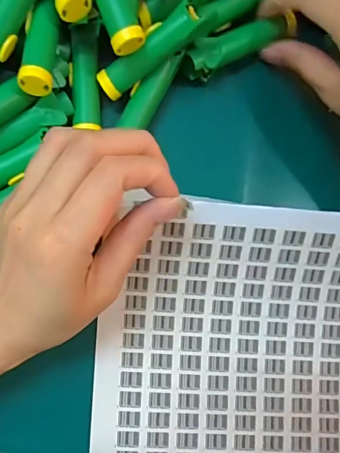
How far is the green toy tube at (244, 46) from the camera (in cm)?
27.5
